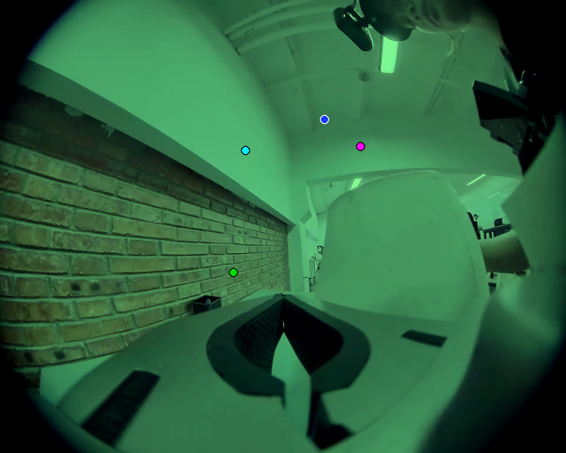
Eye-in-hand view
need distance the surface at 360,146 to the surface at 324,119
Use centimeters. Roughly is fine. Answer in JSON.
{"result_cm": 88}
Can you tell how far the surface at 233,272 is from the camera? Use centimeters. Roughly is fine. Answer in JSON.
{"result_cm": 77}
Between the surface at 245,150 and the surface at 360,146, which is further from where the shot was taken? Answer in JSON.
{"result": "surface at 360,146"}
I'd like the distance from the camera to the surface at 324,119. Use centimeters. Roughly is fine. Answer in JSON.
{"result_cm": 205}
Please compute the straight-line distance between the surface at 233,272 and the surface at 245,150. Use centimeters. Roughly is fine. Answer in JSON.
{"result_cm": 77}
